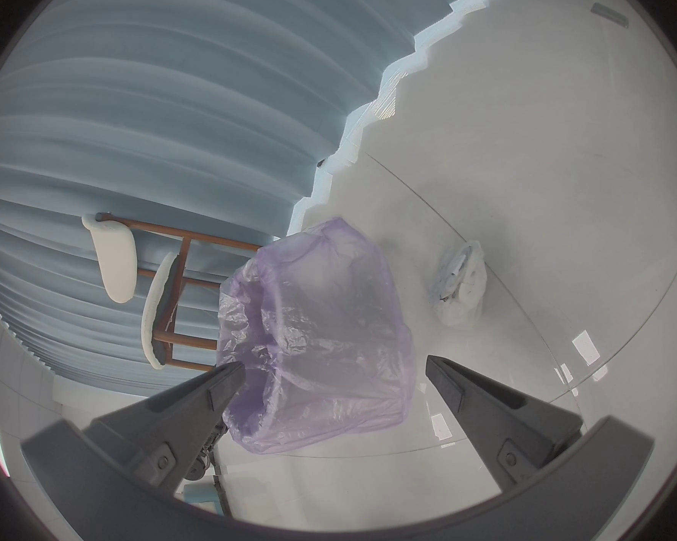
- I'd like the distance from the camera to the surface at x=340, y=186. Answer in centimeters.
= 54.6
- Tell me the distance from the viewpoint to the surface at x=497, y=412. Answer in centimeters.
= 4.4
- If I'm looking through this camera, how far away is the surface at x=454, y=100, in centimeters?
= 27.4
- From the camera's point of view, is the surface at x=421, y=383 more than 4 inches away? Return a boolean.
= True
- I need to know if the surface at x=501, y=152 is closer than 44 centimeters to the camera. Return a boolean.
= True
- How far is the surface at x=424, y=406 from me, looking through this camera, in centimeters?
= 25.6
